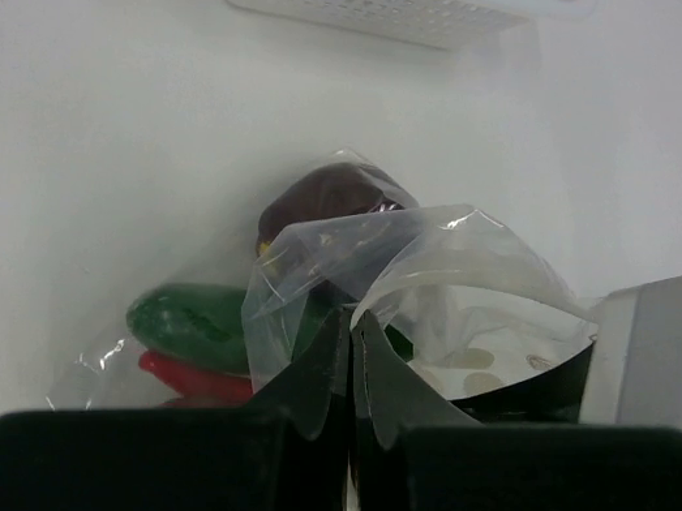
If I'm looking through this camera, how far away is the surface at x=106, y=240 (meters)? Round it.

Approximately 0.26 m

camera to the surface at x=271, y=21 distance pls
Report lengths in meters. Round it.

Approximately 0.33 m

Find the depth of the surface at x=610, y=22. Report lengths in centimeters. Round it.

Approximately 51 cm

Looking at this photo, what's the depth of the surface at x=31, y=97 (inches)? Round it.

Approximately 10 in

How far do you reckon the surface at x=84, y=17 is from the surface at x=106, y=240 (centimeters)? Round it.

Approximately 13 cm

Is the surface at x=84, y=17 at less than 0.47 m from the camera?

Yes

